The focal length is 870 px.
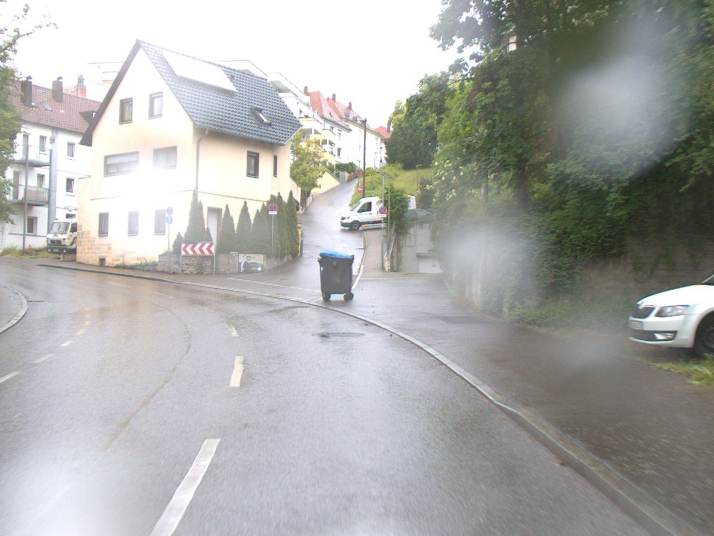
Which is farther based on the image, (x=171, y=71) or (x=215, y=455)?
(x=171, y=71)

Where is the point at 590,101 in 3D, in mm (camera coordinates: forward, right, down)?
(17894, 4838, -3276)

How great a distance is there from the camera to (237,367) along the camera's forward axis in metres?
12.0

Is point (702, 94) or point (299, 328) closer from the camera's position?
point (702, 94)

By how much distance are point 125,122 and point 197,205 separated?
879cm

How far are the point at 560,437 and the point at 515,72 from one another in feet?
38.4

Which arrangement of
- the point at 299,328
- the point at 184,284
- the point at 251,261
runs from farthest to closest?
1. the point at 251,261
2. the point at 184,284
3. the point at 299,328

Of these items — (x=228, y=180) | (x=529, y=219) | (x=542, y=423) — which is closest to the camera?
(x=542, y=423)

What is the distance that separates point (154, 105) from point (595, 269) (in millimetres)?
33093

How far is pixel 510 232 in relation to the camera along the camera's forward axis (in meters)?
19.3

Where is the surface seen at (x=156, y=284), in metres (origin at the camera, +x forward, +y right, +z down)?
(42.27, -9.83, 0.77)

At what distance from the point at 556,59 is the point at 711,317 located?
971cm

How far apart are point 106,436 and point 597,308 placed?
12.9m

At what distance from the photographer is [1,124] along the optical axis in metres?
25.4

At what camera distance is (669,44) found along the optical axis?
5.61m

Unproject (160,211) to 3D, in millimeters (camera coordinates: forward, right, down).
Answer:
(45632, -10418, -2840)

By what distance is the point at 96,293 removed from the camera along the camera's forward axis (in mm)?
29556

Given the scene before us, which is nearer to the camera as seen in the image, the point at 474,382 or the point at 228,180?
the point at 474,382

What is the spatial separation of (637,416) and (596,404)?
719 mm

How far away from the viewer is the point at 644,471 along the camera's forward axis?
590 cm

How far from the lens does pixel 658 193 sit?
18243mm

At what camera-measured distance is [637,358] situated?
12.7m

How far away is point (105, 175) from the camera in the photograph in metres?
48.6
